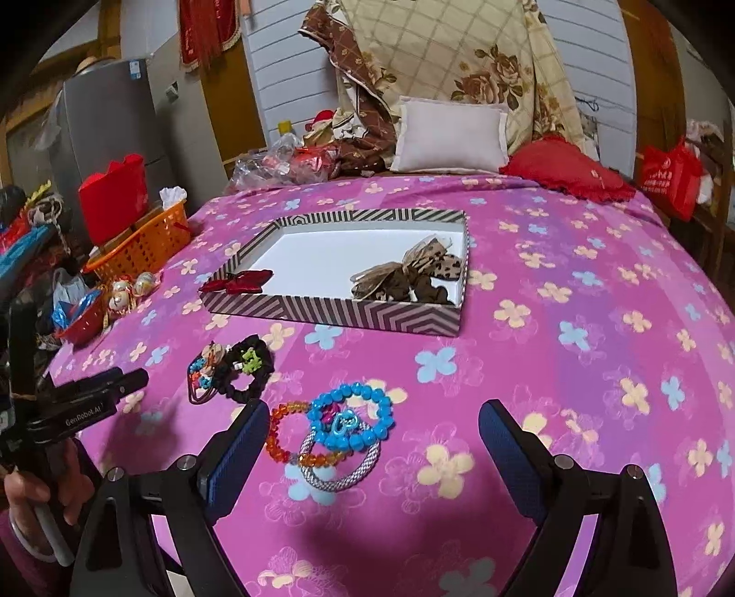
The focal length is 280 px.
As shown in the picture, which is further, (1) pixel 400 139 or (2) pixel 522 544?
(1) pixel 400 139

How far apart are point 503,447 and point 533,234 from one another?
1.342 feet

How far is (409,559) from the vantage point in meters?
0.125

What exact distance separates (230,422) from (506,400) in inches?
9.07

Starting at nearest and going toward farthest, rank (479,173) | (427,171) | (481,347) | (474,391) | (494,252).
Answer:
1. (474,391)
2. (481,347)
3. (494,252)
4. (479,173)
5. (427,171)

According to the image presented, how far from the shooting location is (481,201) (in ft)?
1.639

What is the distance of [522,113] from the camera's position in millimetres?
704

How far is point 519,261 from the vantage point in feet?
1.085

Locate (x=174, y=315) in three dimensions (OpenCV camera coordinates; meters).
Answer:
(-0.304, -0.016, 0.367)

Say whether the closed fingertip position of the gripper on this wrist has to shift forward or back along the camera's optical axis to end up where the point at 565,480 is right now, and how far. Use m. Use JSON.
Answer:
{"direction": "back", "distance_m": 0.072}

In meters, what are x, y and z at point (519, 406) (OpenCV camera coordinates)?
(0.114, 0.061, 0.189)

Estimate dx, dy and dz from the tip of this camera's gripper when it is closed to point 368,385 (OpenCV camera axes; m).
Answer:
(-0.002, 0.010, 0.089)

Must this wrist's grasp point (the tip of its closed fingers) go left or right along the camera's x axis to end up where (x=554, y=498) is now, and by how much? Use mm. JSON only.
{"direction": "right", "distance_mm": 50}

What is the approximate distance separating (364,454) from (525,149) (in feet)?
3.153

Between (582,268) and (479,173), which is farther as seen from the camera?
(479,173)

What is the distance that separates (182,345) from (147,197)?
0.541 m

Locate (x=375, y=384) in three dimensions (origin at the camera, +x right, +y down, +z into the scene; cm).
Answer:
(0.4, 4.8, 22.9)

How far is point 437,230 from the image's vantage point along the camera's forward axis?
406 mm

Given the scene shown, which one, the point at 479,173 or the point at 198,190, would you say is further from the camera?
the point at 198,190

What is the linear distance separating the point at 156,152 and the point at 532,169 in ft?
5.419

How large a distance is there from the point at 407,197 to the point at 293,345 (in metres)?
0.398

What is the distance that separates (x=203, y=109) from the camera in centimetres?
102.1

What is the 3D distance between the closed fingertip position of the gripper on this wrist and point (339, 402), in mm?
98

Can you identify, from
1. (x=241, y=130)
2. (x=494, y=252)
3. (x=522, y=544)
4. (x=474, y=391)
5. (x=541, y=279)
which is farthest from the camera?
(x=241, y=130)

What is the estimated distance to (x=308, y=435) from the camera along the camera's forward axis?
0.196 metres

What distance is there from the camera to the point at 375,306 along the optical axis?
25.0cm

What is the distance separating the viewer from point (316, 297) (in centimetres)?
26.4
